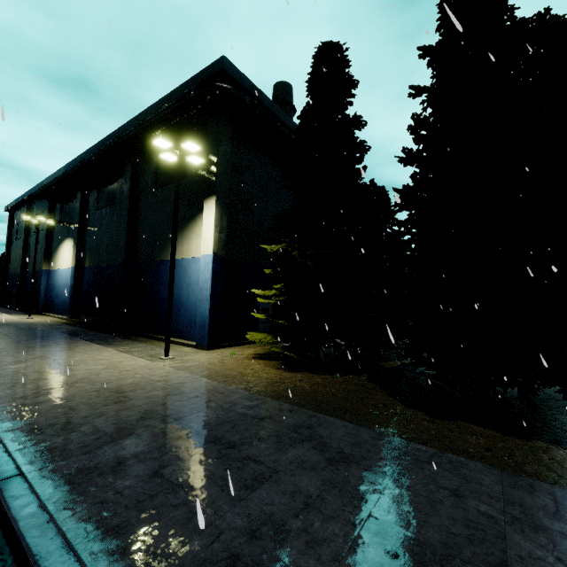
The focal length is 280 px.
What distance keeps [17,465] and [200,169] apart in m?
16.4

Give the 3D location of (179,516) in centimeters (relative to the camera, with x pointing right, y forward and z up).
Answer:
(-130, 354, -290)

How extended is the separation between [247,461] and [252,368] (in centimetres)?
703

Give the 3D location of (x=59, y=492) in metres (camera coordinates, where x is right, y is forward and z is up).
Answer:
(-3.05, 3.87, -2.85)

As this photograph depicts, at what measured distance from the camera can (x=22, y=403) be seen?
22.3ft

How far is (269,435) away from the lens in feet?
18.8

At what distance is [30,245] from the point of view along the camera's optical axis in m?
38.8

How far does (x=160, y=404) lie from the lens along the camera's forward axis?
7.10m

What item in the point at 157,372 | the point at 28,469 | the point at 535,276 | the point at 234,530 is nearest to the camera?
the point at 234,530

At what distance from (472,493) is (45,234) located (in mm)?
43513

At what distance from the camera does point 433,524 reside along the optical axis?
3.58 metres

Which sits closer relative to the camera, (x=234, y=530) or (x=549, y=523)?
(x=234, y=530)

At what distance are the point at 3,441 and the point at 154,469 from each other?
9.98 feet

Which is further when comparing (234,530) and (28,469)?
(28,469)

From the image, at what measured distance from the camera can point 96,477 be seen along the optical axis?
4.20m

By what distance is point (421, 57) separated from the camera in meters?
11.7

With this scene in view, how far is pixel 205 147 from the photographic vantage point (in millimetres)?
17312

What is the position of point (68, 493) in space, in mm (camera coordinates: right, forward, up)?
(-2913, 3844, -2853)

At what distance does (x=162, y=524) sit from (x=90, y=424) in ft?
11.6

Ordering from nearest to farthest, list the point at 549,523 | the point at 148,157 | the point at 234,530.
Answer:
the point at 234,530
the point at 549,523
the point at 148,157

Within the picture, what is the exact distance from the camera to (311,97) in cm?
1454

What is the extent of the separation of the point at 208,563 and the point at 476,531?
3205mm

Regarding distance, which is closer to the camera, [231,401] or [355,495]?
[355,495]
